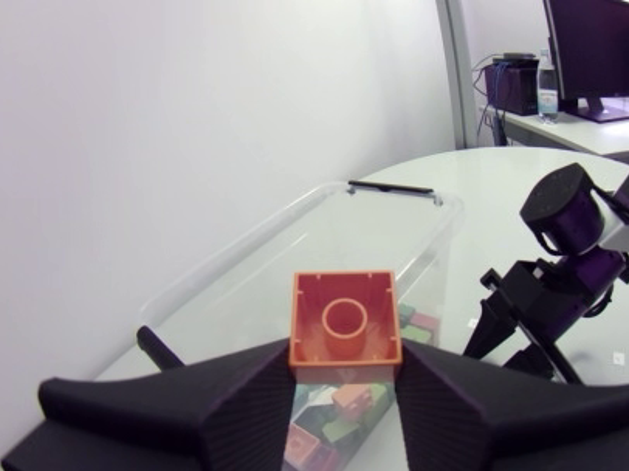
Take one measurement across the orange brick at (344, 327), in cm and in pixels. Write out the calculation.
Real size ≈ 3.3 cm
Endpoints: (344, 271), (344, 380)
Apparent size = 380 - 271 = 109 px
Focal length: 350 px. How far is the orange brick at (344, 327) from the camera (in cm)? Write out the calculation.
Depth = focal length * real size / apparent size = 350 * 3.3 / 109 = 10.6 cm
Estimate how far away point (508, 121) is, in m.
1.256
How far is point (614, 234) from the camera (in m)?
0.226
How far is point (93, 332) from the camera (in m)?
0.459
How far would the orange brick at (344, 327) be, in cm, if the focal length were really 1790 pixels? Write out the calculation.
Depth = focal length * real size / apparent size = 1790 * 3.3 / 109 = 54.2 cm
